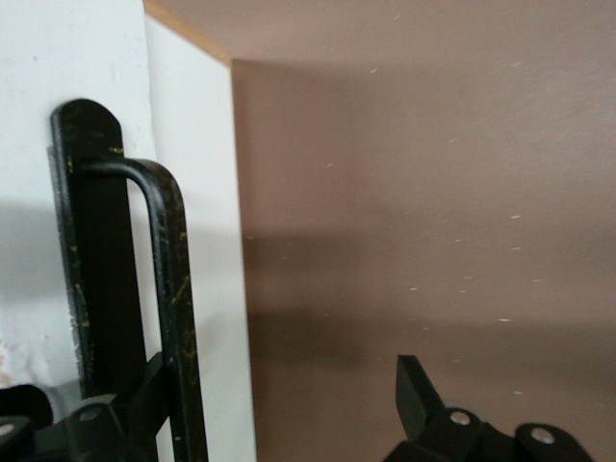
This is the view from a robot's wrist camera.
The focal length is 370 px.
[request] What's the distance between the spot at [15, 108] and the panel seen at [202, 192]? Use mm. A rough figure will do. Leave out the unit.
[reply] 121
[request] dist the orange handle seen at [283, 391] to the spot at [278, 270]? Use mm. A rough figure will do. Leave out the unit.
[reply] Not in this picture.
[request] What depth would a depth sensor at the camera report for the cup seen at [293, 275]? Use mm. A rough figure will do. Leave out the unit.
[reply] Not found.
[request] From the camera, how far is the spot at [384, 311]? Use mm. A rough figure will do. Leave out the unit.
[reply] 275
